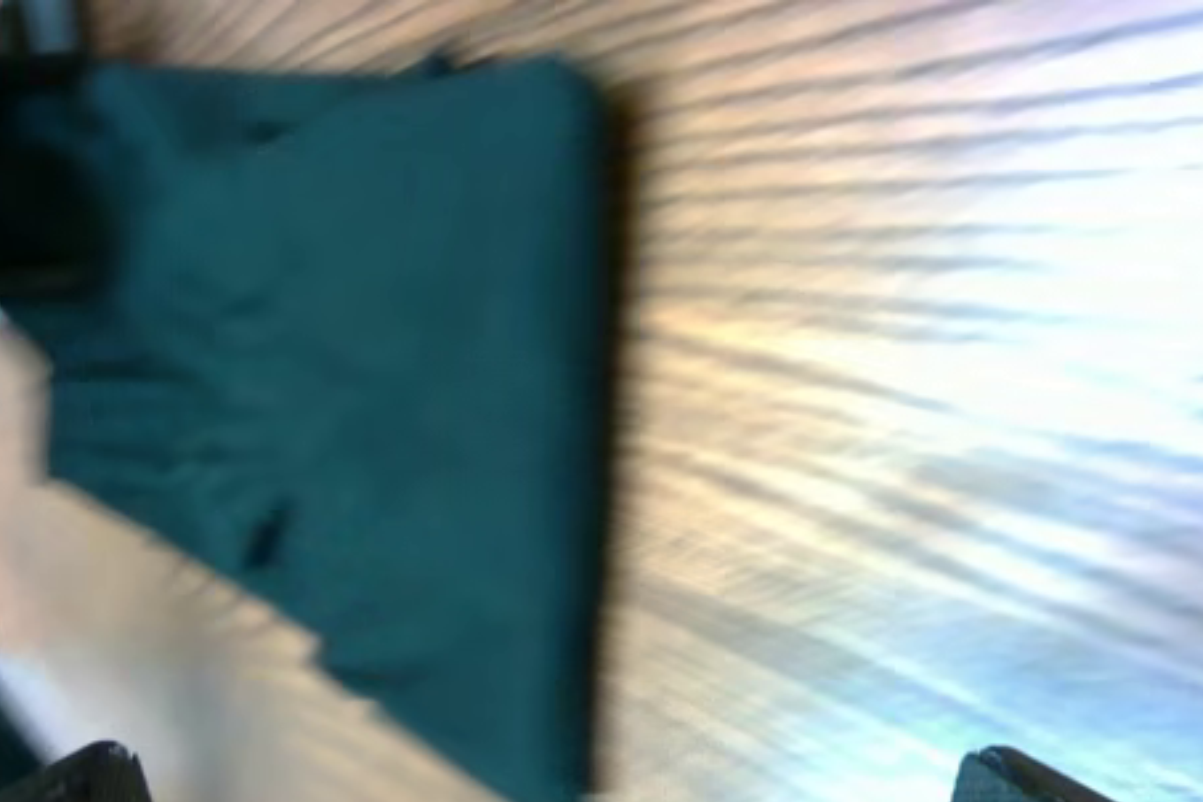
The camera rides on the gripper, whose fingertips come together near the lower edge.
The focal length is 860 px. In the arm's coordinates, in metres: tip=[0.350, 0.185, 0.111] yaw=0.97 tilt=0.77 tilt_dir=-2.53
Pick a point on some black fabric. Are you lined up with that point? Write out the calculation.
Black fabric: at (327, 357)
Where the gripper would land, going straight down: (929, 563)
Error right in the picture ≈ -0.208 m
Error up in the picture ≈ 0.036 m
Picture right, in the arm's axes = (cos(yaw), sin(yaw)) = (cos(0.97), sin(0.97)) = (0.565, 0.825)
Picture up, in the arm's axes = (-sin(yaw), cos(yaw)) = (-0.825, 0.565)
Move = error right × picture right + error up × picture up = -0.208 × (0.565, 0.825) + 0.036 × (-0.825, 0.565) = (-0.147, -0.151) m
Goal = tip + move = (0.350, 0.185) + (-0.147, -0.151) = (0.203, 0.034) m
Distance to move = √((-0.147)² + (-0.151)²) = 0.211 m
Lined up (within 0.02 m)? 0.211 ≥ 0.02, so no
